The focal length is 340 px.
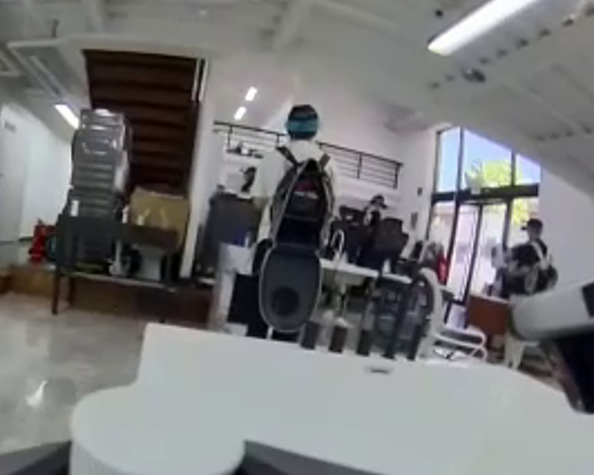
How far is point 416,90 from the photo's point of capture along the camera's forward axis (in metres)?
3.679

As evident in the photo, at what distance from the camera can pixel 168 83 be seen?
330.6cm

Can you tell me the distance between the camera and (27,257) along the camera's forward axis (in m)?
2.660

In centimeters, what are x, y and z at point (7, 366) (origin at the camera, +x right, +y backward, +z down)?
(-132.7, -110.8, 62.6)

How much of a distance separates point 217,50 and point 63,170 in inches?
113.82

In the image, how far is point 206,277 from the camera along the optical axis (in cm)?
317.3

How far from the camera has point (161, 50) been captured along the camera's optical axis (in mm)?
2788

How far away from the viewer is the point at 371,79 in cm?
347.6

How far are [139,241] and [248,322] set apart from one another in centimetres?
104.8

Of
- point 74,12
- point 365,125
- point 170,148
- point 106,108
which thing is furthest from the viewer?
point 365,125

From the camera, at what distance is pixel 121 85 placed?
321.0 centimetres

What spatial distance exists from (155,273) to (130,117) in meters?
1.991

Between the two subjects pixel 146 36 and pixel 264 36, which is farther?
pixel 264 36

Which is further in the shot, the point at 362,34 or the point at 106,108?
the point at 106,108

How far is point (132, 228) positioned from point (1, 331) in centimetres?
121.2

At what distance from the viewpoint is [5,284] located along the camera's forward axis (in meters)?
2.099

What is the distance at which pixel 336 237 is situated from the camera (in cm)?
358.1

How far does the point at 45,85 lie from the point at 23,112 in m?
0.836

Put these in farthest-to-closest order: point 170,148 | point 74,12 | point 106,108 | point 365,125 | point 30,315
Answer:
point 365,125
point 170,148
point 106,108
point 74,12
point 30,315

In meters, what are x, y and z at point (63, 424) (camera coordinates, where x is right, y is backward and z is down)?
(-0.811, -0.918, 0.718)

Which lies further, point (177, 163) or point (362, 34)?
point (177, 163)

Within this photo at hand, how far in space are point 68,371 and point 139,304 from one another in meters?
1.334

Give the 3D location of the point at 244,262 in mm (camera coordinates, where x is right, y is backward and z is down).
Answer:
(-383, -2568, 182)
